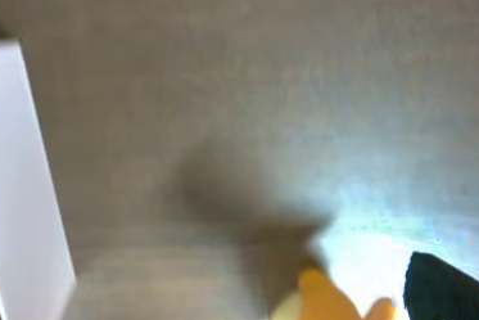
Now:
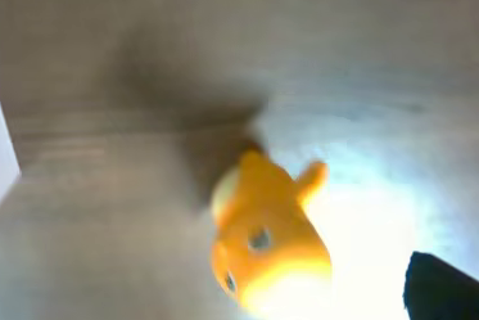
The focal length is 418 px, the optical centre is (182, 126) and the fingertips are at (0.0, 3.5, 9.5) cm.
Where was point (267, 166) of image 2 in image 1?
[331, 292]
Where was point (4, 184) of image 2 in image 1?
[62, 299]
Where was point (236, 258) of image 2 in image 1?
out of view
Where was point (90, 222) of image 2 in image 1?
out of view
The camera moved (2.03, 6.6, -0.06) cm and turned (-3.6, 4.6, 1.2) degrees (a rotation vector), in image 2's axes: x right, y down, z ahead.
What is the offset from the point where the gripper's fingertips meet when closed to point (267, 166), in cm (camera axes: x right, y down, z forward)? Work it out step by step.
Match in image 1: (331, 292)
Lens distortion: small
Corrected for the turn = (331, 292) rotated by (3.6, -4.6, -1.2) degrees = (294, 256)
Parallax in y = 256 − 166 = 90 px
Pixels from centre = 256 − 126 = 130 px
Depth = (focal length × move down − pixels from centre × move ahead) / parallax = (418 × 6.6 − 130 × (-0.06)) / 90 = (2758.8 − (-7.8)) / 90 = 2766.6 / 90 = 30.7 cm
Right of the camera = (x − centre x) × depth / focal length = (267 − 182) × 30.7 / 418 = 6.2 cm
Down from the camera = (y − centre y) × depth / focal length = (166 − 126) × 30.7 / 418 = 2.9 cm
Offset = (right, down, depth) − fingertips = (6.2, 2.9, 30.7) − (0.0, 3.5, 9.5) = (6.2, -0.6, 21.2) cm
Would the fingertips close on that exact spot? no
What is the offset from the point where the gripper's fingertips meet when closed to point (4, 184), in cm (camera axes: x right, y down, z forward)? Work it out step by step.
Match in image 1: (62, 299)
Lens distortion: small
Corrected for the turn = (62, 299) rotated by (3.6, -4.6, -1.2) degrees = (32, 276)
Parallax in y = 276 − 184 = 92 px
Pixels from centre = 276 − 126 = 150 px
Depth = (focal length × move down − pixels from centre × move ahead) / parallax = (418 × 6.6 − 150 × (-0.06)) / 92 = (2758.8 − (-9)) / 92 = 2767.8 / 92 = 30.1 cm
Right of the camera = (x − centre x) × depth / focal length = (4 − 182) × 30.1 / 418 = -12.8 cm
Down from the camera = (y − centre y) × depth / focal length = (184 − 126) × 30.1 / 418 = 4.2 cm
Offset = (right, down, depth) − fingertips = (-12.8, 4.2, 30.1) − (0.0, 3.5, 9.5) = (-12.8, 0.7, 20.6) cm
Would the fingertips close on that exact spot? no
